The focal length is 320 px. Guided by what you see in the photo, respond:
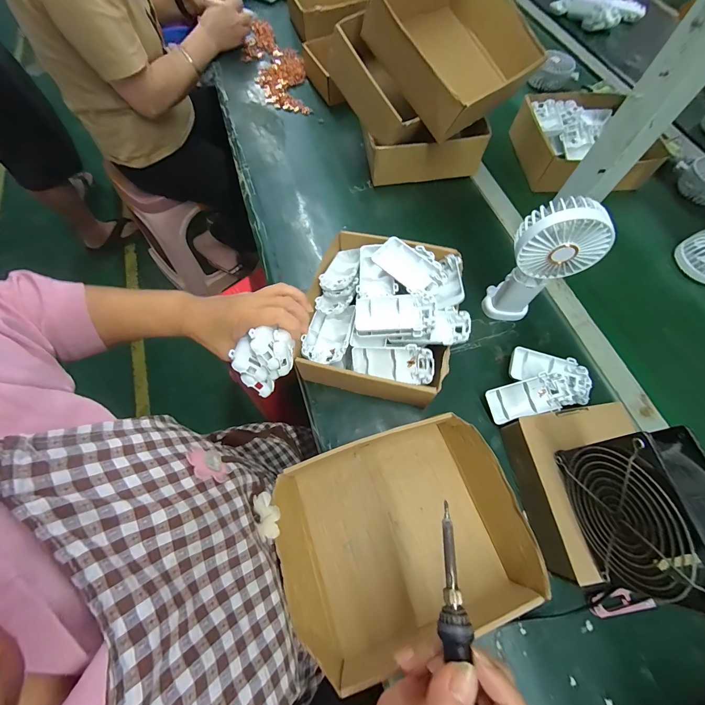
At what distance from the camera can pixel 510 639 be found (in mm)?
326

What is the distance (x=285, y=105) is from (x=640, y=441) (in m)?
0.81

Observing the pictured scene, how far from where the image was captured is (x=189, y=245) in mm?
1083

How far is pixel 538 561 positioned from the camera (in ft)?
0.97

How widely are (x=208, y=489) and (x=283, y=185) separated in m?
0.53

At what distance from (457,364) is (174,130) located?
0.91 m

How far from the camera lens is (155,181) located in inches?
34.45

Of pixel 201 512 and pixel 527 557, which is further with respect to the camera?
pixel 527 557

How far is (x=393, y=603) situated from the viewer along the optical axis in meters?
0.33

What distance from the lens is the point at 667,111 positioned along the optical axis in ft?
1.01

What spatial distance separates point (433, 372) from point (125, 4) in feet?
2.90

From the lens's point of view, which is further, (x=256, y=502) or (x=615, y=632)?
(x=615, y=632)

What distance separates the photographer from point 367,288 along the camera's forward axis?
0.41 m

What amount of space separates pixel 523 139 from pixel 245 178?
0.54m

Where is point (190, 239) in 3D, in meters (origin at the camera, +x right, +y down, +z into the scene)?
(-0.545, -0.381, 1.067)

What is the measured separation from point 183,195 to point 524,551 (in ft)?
3.67

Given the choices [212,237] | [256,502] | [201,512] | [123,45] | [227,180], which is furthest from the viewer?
[212,237]

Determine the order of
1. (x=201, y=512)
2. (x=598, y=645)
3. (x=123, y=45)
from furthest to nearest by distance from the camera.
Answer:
1. (x=123, y=45)
2. (x=598, y=645)
3. (x=201, y=512)

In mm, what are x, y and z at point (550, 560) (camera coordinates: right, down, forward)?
(209, 220, 335)

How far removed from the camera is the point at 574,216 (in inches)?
12.07

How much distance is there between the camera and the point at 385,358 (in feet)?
1.29

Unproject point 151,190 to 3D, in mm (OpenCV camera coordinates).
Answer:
(-569, -456, 896)

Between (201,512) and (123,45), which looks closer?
(201,512)
